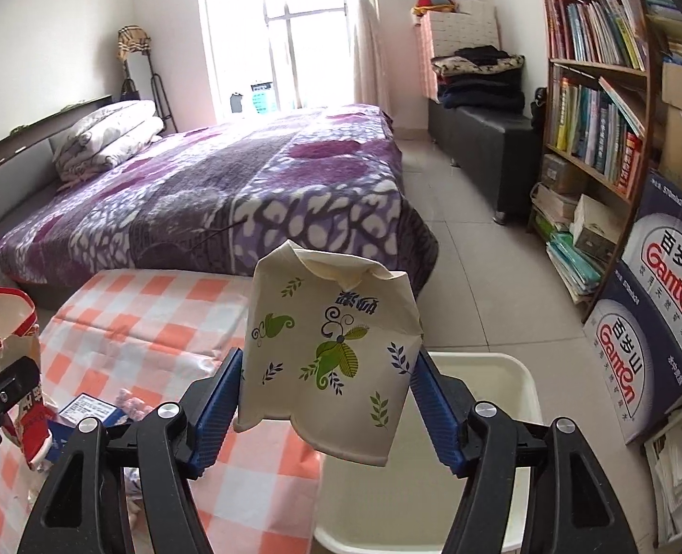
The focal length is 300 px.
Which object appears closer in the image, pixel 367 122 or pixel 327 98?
pixel 367 122

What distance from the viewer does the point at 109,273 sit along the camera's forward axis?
1.645 feet

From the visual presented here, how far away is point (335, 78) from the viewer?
2.009 meters

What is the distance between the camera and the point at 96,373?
0.299 m

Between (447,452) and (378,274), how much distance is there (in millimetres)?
62

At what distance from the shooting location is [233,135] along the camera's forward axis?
111.1 cm

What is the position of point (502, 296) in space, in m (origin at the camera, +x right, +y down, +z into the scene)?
(0.447, 0.053, 0.734)

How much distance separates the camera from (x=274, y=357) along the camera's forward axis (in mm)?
96

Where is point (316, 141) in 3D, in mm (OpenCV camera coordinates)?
(-64, -367, 745)

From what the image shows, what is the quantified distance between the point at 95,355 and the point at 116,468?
41.8 cm

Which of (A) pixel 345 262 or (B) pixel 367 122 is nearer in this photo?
(A) pixel 345 262

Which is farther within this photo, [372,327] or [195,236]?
[195,236]

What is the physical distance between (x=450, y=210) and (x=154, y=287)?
1088mm

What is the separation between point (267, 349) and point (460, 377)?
0.293m

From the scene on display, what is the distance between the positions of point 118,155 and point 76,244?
1.090 m

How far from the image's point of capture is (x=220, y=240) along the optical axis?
47.3 cm

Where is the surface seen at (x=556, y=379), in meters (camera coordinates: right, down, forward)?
(0.487, 0.229, 0.507)

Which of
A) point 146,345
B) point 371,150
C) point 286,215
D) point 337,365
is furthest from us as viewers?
point 371,150

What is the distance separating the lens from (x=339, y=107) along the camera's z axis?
1428 mm

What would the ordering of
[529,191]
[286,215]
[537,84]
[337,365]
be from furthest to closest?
[537,84]
[529,191]
[286,215]
[337,365]

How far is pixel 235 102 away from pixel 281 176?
2.307m

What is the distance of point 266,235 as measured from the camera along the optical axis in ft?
1.514

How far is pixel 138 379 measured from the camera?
296 millimetres
